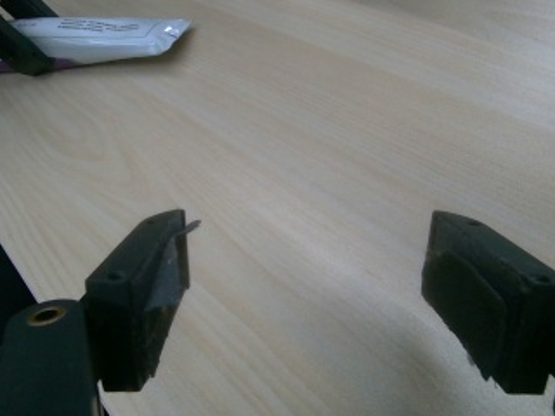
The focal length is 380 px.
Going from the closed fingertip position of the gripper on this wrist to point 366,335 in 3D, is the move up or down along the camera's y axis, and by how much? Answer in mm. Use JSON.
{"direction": "down", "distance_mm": 36}

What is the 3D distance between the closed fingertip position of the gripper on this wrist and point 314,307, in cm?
3.7

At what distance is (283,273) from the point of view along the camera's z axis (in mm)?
143

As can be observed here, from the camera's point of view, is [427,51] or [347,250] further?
[427,51]

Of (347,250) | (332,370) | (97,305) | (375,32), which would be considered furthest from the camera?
(375,32)

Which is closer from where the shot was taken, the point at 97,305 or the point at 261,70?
the point at 97,305

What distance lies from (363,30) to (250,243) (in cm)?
14.5

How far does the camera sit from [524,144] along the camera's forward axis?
15.5cm

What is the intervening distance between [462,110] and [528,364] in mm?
131

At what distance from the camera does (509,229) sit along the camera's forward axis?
0.449 feet

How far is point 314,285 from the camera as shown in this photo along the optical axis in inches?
5.46

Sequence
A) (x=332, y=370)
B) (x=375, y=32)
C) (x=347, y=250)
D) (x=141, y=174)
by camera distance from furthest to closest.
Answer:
(x=375, y=32), (x=141, y=174), (x=347, y=250), (x=332, y=370)

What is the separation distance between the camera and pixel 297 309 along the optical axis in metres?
0.14

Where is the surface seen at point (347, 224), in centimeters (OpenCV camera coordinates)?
(2.8, 0.7, 15.0)

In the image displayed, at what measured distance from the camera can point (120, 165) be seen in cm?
19.2

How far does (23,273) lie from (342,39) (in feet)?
0.66

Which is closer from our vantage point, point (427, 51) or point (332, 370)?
point (332, 370)

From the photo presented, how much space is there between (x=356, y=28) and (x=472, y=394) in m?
0.19

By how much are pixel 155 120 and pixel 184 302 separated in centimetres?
11.0

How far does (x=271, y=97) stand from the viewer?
19.9cm

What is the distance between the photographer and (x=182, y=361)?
0.13m

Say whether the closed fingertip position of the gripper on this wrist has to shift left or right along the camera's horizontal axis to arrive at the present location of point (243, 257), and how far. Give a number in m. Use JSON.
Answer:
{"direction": "left", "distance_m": 0.021}

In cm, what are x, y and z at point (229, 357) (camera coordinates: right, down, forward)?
(-1.7, 5.2, 13.0)

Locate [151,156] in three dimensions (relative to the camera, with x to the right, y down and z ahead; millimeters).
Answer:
(-64, -26, 191)

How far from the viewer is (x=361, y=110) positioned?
0.18 metres

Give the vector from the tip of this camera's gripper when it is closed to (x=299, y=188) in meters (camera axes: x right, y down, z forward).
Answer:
(0.002, -0.015, 0.051)
